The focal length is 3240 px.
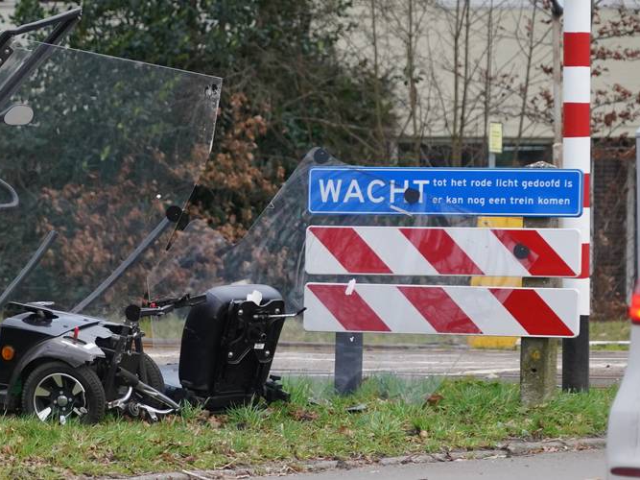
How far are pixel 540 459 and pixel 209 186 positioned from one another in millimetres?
20584

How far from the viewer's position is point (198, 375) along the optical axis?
1521 centimetres

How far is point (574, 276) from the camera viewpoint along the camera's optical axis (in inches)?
627

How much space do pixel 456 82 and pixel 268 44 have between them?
227 cm

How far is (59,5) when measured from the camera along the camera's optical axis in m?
37.8

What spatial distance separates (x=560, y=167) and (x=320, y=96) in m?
19.0

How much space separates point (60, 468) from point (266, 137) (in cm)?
2367

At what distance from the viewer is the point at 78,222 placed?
49.7ft

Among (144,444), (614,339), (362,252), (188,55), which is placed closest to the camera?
(144,444)

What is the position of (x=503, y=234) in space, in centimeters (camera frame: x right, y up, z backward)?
(91, 3, -1614)

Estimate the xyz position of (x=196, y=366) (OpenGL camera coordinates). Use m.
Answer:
(-0.58, -0.59, -15.23)

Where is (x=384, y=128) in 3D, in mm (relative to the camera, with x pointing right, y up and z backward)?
(733, 1276, -36992)

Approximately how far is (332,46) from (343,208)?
65.8ft

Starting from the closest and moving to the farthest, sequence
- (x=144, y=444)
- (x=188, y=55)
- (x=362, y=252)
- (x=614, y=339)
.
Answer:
(x=144, y=444), (x=362, y=252), (x=614, y=339), (x=188, y=55)

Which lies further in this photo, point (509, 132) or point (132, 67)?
point (509, 132)

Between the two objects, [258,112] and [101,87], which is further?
[258,112]

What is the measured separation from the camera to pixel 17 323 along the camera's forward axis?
49.4 feet

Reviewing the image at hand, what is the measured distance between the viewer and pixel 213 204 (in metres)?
35.5

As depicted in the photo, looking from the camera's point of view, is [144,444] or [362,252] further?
[362,252]

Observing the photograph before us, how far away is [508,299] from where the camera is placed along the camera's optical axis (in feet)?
52.8

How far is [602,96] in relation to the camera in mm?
39032

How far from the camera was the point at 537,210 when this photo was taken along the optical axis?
16.1 metres

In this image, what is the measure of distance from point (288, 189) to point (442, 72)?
802 inches
